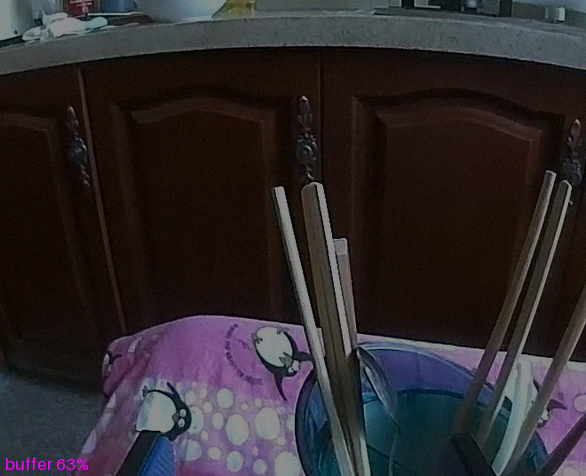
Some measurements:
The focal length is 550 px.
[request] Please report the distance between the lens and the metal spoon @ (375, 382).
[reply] Roughly 25.3 cm
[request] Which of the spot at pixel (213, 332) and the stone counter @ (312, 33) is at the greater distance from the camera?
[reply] The stone counter @ (312, 33)
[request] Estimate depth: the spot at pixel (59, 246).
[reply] Roughly 100.8 cm
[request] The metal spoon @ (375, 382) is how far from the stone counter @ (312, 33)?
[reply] Roughly 59.9 cm
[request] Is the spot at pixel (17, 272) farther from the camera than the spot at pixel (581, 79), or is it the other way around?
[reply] The spot at pixel (17, 272)
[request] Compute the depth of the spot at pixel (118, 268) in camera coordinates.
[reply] Roughly 100.0 cm
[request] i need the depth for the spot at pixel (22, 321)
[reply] Roughly 113.6 cm
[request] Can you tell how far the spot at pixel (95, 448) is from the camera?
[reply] Roughly 40.1 cm
